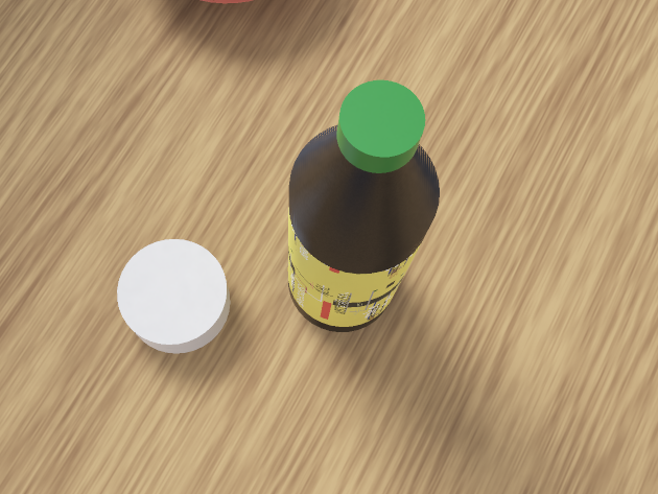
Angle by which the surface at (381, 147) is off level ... 0 deg
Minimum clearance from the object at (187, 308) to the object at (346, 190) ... 3.6 centimeters
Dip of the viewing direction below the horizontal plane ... 71 deg
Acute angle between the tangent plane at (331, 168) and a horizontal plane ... 64 deg
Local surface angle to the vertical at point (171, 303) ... 90 deg
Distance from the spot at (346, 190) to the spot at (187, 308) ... 16.4 centimeters
